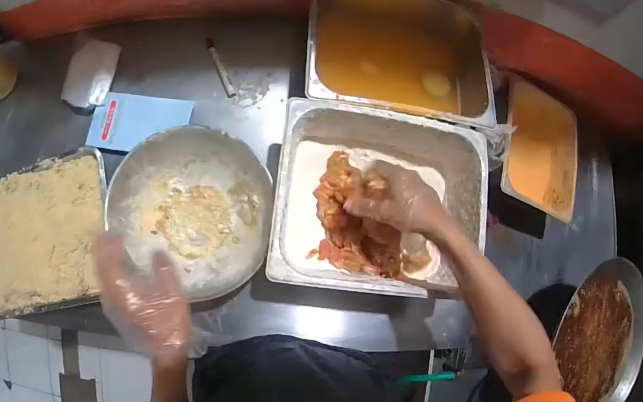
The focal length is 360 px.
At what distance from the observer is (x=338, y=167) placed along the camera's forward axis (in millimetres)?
605

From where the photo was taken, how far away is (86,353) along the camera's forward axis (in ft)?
4.14

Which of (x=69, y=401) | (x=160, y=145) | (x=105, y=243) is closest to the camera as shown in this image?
(x=105, y=243)

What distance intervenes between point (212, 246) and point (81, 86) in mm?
420

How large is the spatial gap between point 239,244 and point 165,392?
0.949 ft

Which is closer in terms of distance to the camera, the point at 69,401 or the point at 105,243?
the point at 105,243

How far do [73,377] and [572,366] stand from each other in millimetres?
1881

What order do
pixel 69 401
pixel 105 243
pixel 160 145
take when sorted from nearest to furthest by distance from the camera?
pixel 105 243 < pixel 160 145 < pixel 69 401

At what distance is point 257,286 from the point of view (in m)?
0.61

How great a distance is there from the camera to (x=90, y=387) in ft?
4.04

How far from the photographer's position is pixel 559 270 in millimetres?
965

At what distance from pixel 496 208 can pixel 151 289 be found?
0.86 m

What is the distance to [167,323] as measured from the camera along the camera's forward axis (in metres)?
0.35

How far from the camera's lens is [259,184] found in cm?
55.8

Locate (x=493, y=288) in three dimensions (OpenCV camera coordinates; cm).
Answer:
(20.1, 9.5, 37.6)

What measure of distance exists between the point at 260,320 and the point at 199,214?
0.22m

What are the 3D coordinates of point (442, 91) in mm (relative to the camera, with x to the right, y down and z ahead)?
(243, -217, 670)

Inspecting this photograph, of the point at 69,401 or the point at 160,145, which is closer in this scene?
the point at 160,145

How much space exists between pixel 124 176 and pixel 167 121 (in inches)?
6.03

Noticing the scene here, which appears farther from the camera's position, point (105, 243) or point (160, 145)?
point (160, 145)

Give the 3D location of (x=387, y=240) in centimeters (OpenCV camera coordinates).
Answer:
(10.6, 6.2, 57.5)

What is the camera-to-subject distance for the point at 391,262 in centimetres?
58.8

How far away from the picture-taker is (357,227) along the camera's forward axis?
0.59m
